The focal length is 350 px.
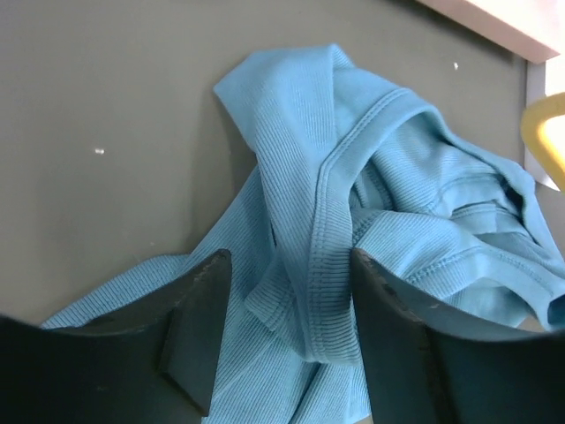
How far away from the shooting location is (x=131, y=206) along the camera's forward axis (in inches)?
6.83

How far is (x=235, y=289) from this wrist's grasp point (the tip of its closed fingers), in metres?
0.037

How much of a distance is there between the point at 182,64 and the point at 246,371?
16.6 centimetres

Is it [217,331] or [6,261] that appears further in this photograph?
[6,261]

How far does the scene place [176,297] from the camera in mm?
91

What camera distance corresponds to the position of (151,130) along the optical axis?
182mm

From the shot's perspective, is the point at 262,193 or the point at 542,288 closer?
the point at 262,193

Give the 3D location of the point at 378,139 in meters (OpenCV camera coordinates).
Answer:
(0.045, -0.036, 0.169)

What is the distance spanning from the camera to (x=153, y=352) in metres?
0.067

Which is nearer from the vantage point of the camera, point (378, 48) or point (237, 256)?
point (237, 256)

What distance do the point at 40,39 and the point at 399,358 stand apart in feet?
0.677

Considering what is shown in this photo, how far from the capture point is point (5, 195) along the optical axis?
153 millimetres

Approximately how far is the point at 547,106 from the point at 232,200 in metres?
0.165

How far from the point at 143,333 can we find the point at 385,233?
0.120m

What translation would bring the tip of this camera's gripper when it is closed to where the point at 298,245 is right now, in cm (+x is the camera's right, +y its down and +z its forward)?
(0.4, -0.6, -0.6)

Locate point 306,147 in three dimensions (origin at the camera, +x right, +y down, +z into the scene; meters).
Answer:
(0.009, -0.030, 0.158)

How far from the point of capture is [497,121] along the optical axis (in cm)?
29.9

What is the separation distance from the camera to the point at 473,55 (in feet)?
0.972

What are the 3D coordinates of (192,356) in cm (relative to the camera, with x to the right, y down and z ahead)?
(-2.5, 3.9, 9.3)

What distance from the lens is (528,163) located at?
302 mm

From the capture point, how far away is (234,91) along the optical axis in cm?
18.1

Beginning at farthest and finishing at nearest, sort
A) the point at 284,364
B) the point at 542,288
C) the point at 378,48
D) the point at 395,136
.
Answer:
1. the point at 378,48
2. the point at 542,288
3. the point at 395,136
4. the point at 284,364

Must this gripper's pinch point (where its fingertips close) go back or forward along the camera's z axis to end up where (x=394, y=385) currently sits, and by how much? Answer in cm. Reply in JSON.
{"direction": "back", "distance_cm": 6.5}

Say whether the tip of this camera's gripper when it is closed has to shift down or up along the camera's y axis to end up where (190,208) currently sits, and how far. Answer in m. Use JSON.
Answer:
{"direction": "up", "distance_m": 0.021}

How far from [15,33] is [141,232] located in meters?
0.110

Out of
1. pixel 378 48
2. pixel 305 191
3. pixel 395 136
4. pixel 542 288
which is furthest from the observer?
pixel 378 48

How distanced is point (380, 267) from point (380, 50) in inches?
7.74
